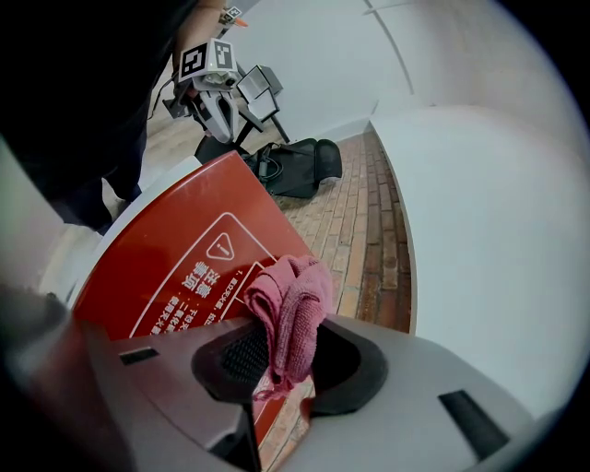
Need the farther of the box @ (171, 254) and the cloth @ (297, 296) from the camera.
I'd go with the cloth.

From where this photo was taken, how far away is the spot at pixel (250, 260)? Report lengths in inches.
4.0 in from the camera.

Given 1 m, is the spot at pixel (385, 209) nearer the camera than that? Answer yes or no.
Yes.

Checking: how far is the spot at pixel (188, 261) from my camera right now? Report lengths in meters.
The spot at pixel (188, 261) sits about 0.070 m away.

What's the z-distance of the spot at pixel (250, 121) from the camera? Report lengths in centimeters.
Roughly 78.2 cm from the viewpoint.

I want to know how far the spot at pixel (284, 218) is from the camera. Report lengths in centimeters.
Approximately 13.5 cm.

